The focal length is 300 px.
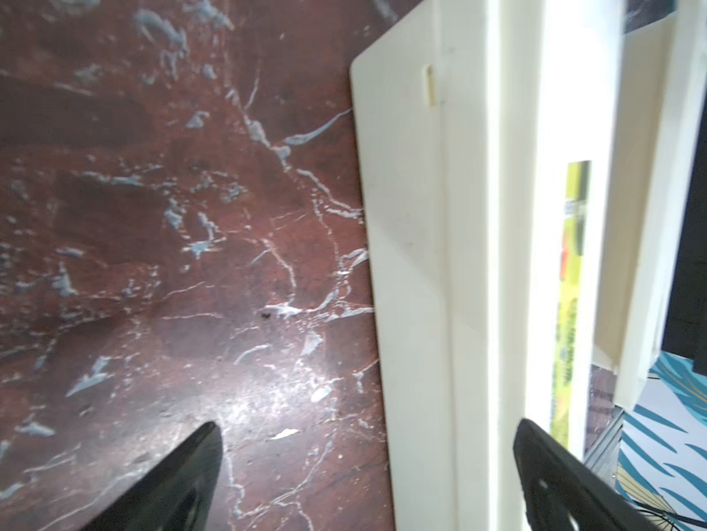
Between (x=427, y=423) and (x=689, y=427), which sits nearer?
(x=427, y=423)

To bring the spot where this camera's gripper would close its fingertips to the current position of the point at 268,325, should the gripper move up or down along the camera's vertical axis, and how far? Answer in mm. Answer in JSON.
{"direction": "up", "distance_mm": 21}

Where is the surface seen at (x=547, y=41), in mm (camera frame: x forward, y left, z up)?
(87, -59, 64)

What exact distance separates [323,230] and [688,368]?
738mm

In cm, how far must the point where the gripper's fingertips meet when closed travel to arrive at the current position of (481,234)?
7.5

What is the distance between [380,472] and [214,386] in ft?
0.467

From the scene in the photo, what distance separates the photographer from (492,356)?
0.116 meters

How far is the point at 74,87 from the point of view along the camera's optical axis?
0.107m

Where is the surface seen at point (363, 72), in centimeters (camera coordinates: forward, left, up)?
(14.5, -0.5, 8.9)

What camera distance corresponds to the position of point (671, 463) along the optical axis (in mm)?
550

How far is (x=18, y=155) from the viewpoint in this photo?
0.102 m

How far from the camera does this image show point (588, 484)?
2.57 inches

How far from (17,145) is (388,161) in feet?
0.442

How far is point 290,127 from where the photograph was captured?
0.488 feet

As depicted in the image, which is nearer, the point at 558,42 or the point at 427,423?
the point at 558,42

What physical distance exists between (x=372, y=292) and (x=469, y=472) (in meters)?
0.101

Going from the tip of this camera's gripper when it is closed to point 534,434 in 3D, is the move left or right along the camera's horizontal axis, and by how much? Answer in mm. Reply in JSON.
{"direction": "right", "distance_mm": 48}

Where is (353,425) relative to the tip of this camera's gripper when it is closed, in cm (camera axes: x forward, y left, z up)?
(10.1, 0.4, -4.8)

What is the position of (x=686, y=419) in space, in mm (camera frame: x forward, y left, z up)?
(522, -618, -266)

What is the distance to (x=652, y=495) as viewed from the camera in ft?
1.914

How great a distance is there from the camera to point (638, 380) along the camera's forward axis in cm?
25.6

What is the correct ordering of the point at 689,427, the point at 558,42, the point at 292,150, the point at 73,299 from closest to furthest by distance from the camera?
the point at 558,42 < the point at 73,299 < the point at 292,150 < the point at 689,427

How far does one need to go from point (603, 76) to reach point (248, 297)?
18.2 centimetres

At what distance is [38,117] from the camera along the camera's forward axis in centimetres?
10.3

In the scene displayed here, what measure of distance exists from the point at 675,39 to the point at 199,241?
354mm

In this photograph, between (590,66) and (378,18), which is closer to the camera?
(590,66)

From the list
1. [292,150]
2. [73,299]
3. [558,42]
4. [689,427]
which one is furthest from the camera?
[689,427]
